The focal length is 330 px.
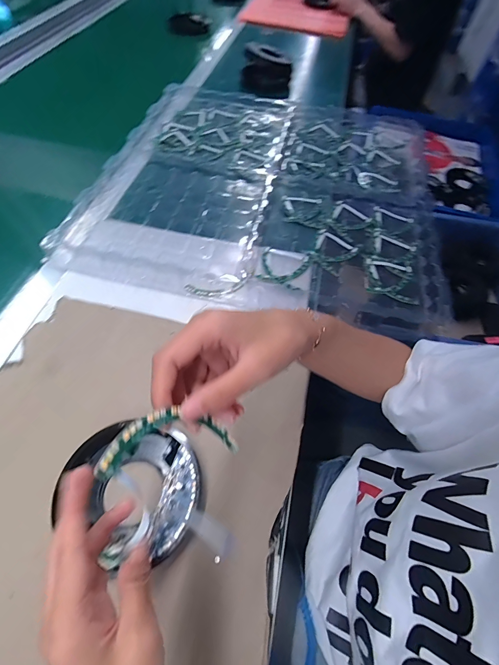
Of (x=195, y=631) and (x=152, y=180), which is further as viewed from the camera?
(x=152, y=180)

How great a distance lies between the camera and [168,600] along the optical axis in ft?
0.89

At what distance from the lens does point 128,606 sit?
182mm

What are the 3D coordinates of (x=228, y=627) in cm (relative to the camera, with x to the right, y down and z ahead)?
(-1.7, 24.3, 27.0)

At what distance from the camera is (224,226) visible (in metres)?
0.53

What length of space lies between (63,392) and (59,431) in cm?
4.5

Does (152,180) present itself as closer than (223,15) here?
Yes

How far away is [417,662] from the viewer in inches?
8.52

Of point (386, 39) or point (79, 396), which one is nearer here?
point (79, 396)

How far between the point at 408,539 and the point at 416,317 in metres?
0.26

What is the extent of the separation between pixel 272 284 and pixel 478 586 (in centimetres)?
35.1

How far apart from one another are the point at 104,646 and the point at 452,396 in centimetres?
29.5

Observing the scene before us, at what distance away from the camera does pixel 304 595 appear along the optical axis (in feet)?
1.25

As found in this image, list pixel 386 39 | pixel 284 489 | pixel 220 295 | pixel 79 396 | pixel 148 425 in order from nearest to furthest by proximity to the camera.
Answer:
pixel 148 425 → pixel 284 489 → pixel 79 396 → pixel 220 295 → pixel 386 39

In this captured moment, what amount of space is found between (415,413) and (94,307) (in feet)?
1.28

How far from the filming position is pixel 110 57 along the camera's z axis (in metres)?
0.92

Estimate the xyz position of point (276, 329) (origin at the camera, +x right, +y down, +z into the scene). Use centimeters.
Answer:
(1.8, -0.2, 21.8)

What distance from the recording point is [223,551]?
0.30 metres

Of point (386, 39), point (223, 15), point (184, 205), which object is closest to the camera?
point (184, 205)

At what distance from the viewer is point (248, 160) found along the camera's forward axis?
637 millimetres

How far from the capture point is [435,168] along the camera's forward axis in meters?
1.01

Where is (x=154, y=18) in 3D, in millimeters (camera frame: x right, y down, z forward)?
(-265, -874, 912)

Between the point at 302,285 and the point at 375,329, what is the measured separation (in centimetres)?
11.5
